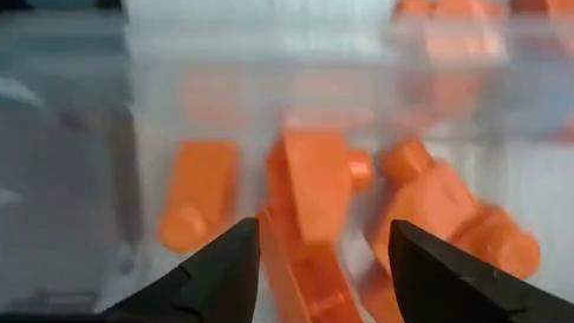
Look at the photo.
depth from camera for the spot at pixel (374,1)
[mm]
240
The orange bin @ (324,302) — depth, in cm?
20.9
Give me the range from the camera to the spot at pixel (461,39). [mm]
213
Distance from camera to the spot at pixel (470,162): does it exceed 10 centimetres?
Yes
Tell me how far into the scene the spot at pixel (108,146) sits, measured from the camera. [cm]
25.9
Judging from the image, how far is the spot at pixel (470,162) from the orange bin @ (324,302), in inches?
4.9
